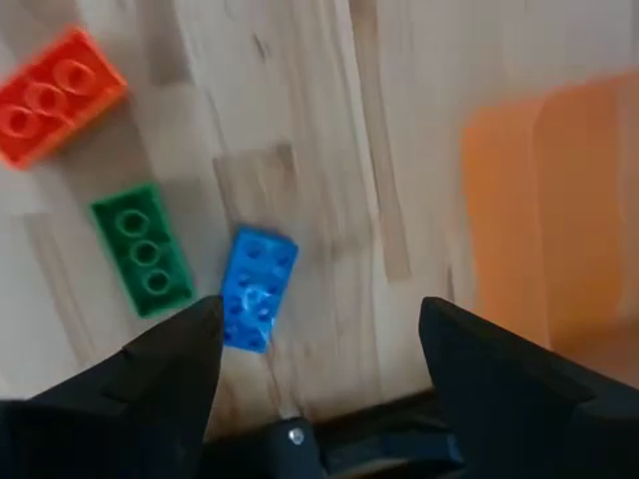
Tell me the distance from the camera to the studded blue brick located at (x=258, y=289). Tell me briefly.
23.3 cm or so.

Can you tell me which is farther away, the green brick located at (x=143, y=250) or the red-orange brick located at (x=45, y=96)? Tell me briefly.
Farther: the green brick

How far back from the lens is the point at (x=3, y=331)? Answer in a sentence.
The depth is 21.7 cm.

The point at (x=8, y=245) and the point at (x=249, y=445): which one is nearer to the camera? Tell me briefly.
Should be the point at (x=8, y=245).

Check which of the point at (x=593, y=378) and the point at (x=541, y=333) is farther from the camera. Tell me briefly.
Looks like the point at (x=541, y=333).

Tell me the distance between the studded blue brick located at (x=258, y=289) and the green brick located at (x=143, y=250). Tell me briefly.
Roughly 6.3 cm in a straight line.

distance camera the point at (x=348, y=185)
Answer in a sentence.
The camera is 25.3 cm from the point at (x=348, y=185).

